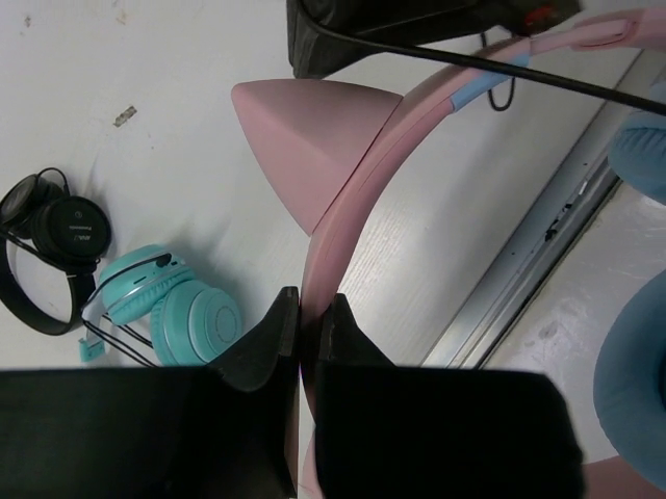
Would you say point (27, 305) sits under 30 inches away from the camera? yes
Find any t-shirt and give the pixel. not in view
Let me know whether the headphones at (354, 177) is farther from the camera than 3.2 inches. yes
